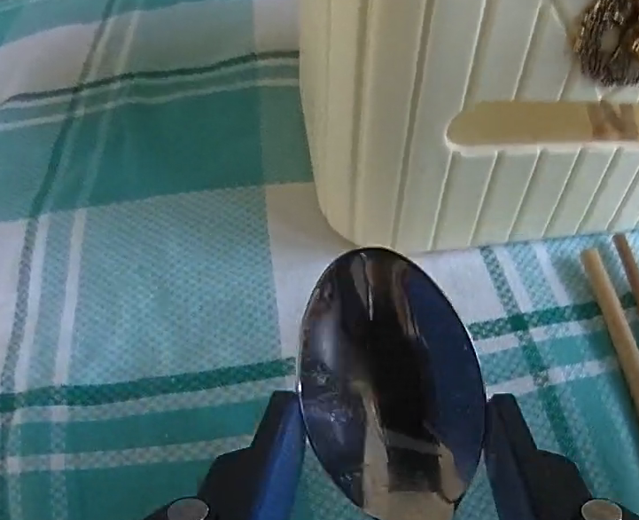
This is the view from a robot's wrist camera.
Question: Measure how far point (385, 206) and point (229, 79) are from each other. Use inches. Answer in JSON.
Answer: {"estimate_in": 5.1}

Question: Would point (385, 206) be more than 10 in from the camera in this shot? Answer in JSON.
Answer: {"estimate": false}

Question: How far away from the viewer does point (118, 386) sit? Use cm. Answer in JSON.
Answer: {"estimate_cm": 16.4}

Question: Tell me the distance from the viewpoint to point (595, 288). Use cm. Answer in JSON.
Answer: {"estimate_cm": 18.2}

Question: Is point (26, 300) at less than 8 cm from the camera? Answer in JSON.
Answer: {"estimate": false}

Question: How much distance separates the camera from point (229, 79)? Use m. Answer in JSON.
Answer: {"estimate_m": 0.261}

